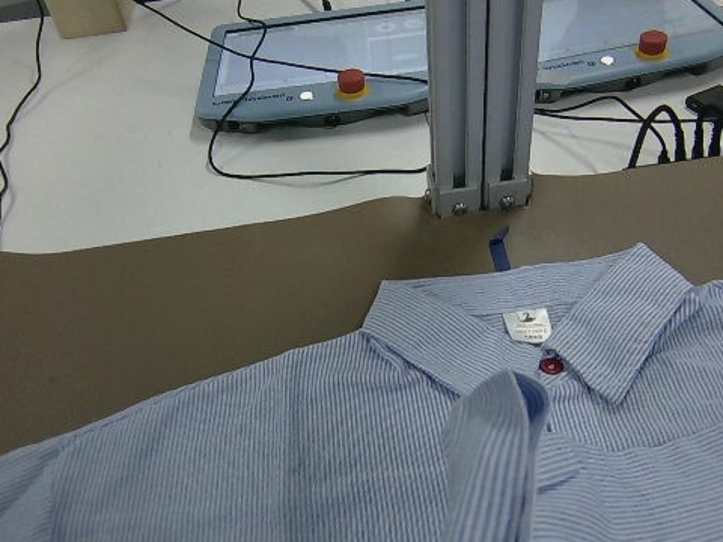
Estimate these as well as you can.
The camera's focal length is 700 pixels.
the surface at column 451, row 291 depth value: 42.8 cm
the surface at column 38, row 145 minus the surface at column 383, row 223 depth: 33.3 cm
the surface at column 38, row 145 to the surface at column 457, row 205 straight line: 56.0 cm
the surface at column 383, row 223 to the surface at column 155, row 354 dist: 17.1 cm
straight-line distance the surface at column 549, row 237 to the surface at column 282, row 51: 50.7 cm
extra camera distance the surface at column 282, row 51 compared to the surface at column 457, row 205: 38.1 cm
the surface at column 549, row 237 camera distance: 45.4 cm
